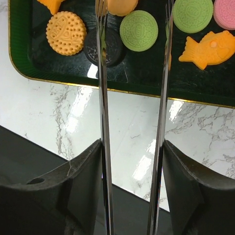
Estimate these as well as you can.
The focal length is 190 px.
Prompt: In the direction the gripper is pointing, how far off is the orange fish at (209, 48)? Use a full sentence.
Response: Only counting the approach direction, the orange fish at (209, 48) is forward of the fingertip plane by 4.4 in.

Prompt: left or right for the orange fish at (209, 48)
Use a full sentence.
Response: The orange fish at (209, 48) is positioned to the gripper's right.

